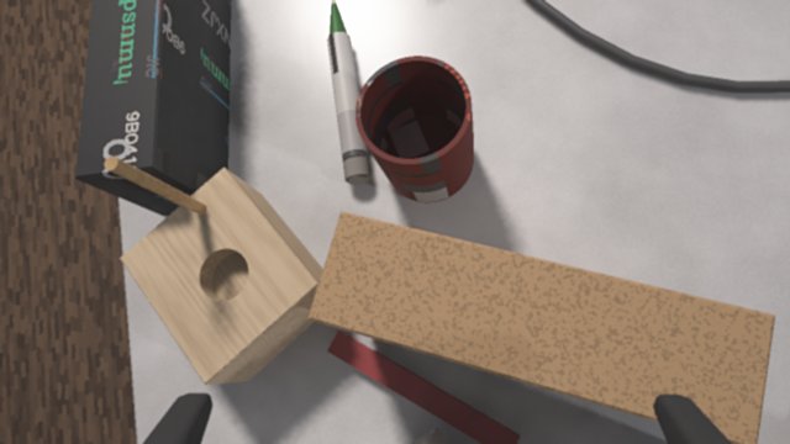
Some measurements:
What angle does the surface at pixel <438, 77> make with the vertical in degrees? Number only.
0
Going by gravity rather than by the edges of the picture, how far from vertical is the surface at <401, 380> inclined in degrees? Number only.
90
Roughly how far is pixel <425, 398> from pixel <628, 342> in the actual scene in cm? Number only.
9
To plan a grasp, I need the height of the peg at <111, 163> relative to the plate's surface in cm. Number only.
5
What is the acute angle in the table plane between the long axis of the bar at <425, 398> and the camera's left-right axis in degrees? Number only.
29
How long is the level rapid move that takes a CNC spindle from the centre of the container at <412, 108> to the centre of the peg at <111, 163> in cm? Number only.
9
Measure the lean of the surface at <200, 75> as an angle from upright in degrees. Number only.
0
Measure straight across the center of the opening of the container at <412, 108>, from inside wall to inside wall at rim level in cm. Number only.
4
